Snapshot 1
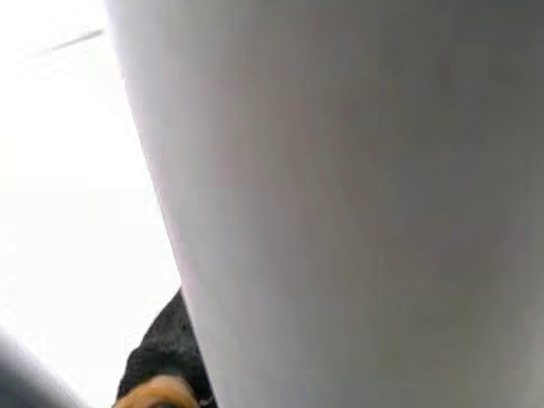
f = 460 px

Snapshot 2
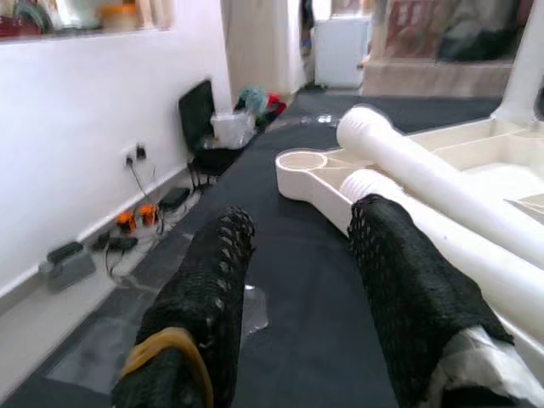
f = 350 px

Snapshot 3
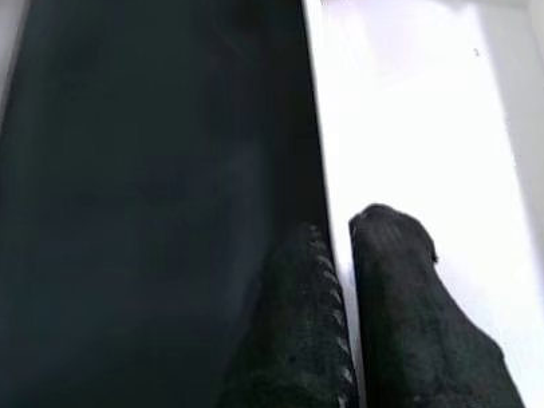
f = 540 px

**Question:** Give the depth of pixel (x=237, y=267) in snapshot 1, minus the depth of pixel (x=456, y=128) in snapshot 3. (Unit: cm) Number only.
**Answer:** -12.6

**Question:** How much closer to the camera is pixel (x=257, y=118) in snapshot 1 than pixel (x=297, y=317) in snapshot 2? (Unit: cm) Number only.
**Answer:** 17.4

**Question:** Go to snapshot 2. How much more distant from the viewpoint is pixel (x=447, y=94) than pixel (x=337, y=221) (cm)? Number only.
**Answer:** 76.0

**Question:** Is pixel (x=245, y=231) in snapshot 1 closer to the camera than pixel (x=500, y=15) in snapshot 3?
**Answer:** Yes.

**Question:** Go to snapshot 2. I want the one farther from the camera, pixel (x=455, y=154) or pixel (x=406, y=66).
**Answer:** pixel (x=406, y=66)

